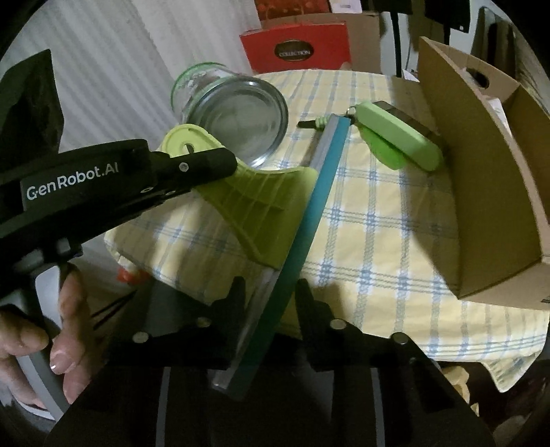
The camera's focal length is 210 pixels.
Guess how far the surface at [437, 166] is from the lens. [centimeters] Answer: 14.1 cm
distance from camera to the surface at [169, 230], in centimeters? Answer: 20.4 cm
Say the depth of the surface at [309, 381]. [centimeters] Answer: 11.1 cm
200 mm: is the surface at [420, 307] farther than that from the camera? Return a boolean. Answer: false
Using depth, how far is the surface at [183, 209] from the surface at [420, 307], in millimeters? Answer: 234 mm
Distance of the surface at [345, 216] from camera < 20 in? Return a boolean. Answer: true
